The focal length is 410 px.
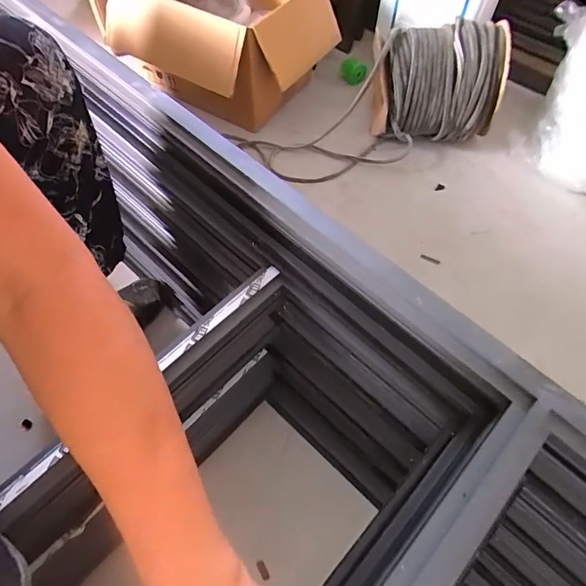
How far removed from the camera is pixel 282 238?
1.579ft

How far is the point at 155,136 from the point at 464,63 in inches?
28.40

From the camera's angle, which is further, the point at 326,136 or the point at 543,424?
the point at 326,136

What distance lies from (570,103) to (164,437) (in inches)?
43.80

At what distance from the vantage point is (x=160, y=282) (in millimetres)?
814

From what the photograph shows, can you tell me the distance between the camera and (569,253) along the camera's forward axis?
89.4 cm

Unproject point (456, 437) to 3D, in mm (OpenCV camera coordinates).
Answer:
(155, 137, 387)

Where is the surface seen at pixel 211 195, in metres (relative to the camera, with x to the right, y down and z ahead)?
(-0.108, -0.129, 0.539)

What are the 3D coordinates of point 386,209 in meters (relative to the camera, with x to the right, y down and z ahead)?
(0.213, -0.192, 0.934)

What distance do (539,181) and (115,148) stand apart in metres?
0.937

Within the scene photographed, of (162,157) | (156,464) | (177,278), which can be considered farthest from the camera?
(177,278)

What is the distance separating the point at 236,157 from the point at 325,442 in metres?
0.458

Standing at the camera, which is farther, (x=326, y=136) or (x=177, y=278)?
(x=326, y=136)

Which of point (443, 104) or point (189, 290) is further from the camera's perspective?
point (443, 104)

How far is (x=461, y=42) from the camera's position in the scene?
89.2 centimetres

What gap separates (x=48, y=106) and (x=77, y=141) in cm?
5.2

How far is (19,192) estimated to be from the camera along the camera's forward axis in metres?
0.219

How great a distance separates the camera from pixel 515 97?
1.235m

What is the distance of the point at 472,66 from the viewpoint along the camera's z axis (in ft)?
2.974

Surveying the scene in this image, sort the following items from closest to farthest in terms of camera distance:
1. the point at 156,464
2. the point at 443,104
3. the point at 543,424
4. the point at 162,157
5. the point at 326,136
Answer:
the point at 156,464 < the point at 543,424 < the point at 162,157 < the point at 443,104 < the point at 326,136

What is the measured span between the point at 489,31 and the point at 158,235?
860 mm

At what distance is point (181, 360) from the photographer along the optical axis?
45.7 cm

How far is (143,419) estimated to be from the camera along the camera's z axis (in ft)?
0.803
